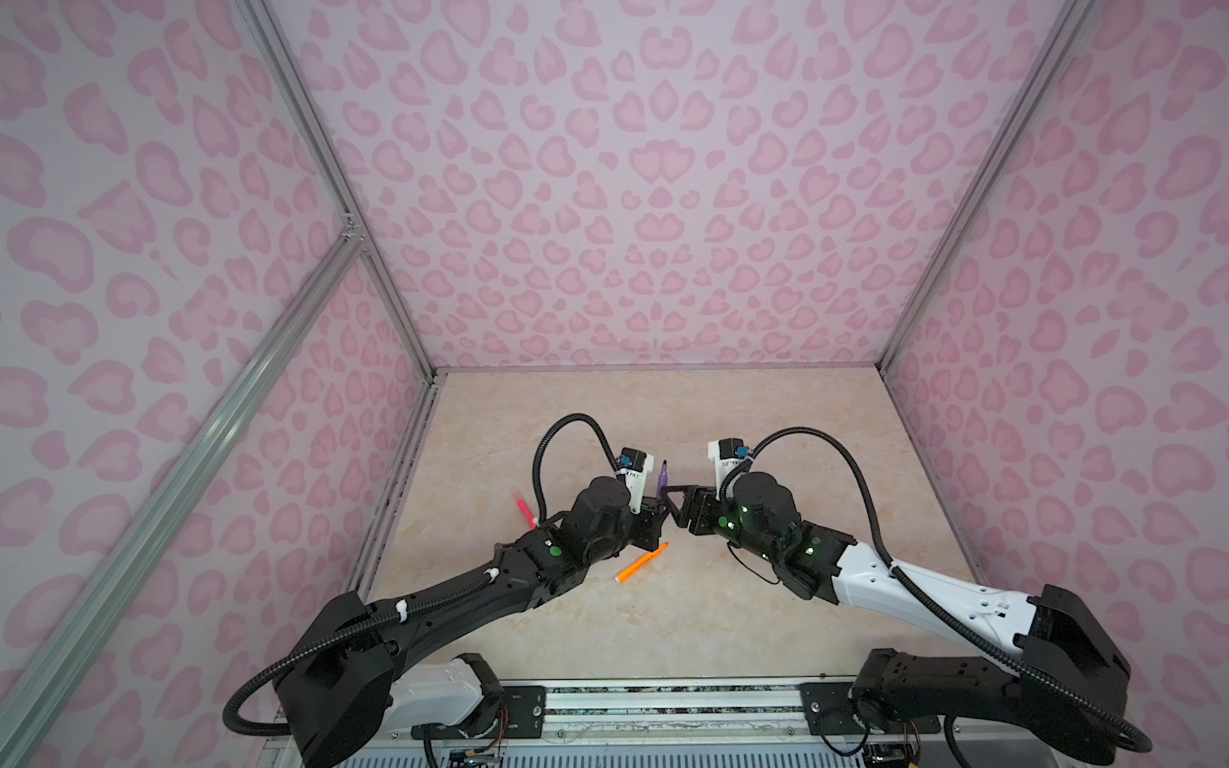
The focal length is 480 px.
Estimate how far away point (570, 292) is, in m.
1.09
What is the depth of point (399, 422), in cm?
115.3
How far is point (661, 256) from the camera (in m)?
1.03
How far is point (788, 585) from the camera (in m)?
0.60
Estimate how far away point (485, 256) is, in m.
1.02
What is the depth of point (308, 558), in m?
0.84
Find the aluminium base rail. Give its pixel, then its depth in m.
(576, 712), 0.761 m
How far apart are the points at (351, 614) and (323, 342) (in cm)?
62.4
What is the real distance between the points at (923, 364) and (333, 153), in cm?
129.5
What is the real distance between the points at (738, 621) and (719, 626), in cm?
3.6
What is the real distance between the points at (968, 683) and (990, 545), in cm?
51.2
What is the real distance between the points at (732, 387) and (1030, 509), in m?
0.61
